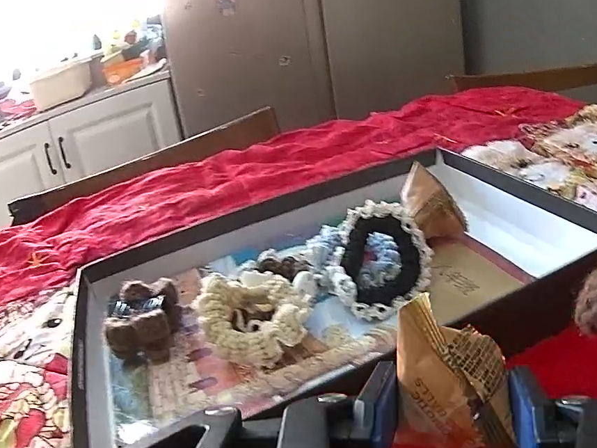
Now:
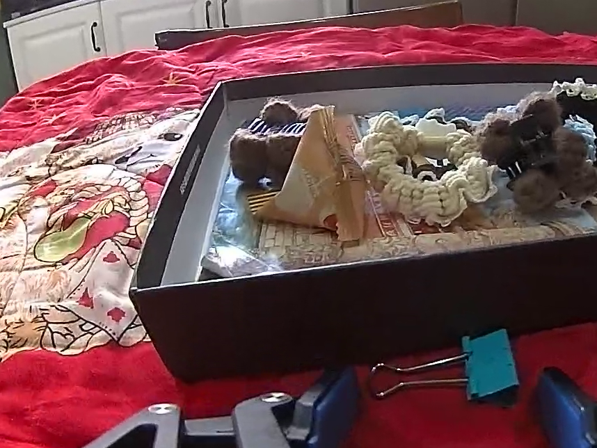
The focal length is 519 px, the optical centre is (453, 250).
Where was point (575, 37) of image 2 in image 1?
[380, 118]
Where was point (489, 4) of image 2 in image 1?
[306, 87]
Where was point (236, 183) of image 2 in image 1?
[119, 361]
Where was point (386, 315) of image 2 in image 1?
out of view
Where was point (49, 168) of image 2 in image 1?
out of view
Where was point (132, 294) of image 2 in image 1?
out of view
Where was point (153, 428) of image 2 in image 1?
on the gripper
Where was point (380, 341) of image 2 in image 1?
out of view
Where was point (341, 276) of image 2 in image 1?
hidden
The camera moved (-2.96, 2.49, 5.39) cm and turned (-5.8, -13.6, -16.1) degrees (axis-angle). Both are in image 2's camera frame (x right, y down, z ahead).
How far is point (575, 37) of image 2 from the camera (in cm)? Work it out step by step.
In image 1: (380, 118)
Lens distortion: too large to triangulate
Estimated depth ≈ 58.9 cm
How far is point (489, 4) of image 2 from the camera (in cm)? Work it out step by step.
In image 1: (306, 87)
Lens distortion: too large to triangulate
Estimated depth ≈ 133.1 cm
